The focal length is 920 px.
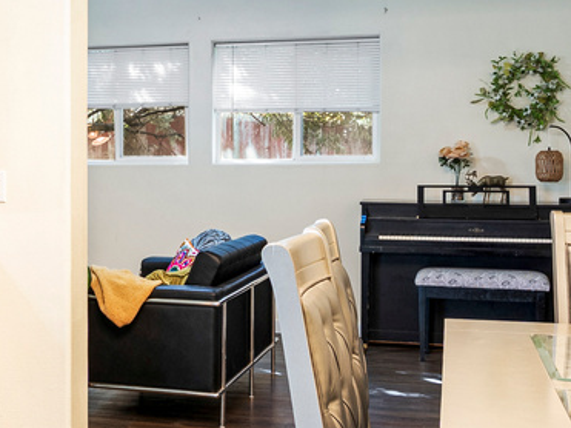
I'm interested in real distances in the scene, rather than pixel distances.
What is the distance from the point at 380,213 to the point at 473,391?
464 cm

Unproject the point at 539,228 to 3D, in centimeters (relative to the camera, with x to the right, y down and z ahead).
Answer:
(159, 8, 611)

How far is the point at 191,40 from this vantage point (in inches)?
280

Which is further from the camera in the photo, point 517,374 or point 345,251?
point 345,251

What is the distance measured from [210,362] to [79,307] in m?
0.98

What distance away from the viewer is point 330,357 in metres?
1.63

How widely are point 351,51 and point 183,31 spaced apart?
132 centimetres

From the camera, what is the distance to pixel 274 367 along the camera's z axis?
5358 millimetres

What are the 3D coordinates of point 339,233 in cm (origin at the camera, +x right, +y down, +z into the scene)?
(38, 13, 685)

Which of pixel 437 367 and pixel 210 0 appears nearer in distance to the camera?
pixel 437 367

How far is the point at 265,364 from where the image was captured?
18.8ft

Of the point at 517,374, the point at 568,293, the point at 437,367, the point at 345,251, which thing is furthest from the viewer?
the point at 345,251

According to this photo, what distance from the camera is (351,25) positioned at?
6.83 m

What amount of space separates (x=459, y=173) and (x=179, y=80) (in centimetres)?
225

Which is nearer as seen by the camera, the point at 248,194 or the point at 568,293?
the point at 568,293

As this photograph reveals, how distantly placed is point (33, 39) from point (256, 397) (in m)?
2.34

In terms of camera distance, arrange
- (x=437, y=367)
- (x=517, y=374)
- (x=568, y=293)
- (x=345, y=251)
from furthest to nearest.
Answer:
(x=345, y=251)
(x=437, y=367)
(x=568, y=293)
(x=517, y=374)

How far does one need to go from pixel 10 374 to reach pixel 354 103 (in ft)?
13.7

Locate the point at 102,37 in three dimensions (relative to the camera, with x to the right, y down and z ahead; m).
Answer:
(-1.50, -1.44, 7.29)

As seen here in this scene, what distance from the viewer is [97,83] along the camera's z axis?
7313 mm

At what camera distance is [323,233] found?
2.07 m

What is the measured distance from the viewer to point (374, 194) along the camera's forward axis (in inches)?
268

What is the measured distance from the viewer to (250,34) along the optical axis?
23.0 ft
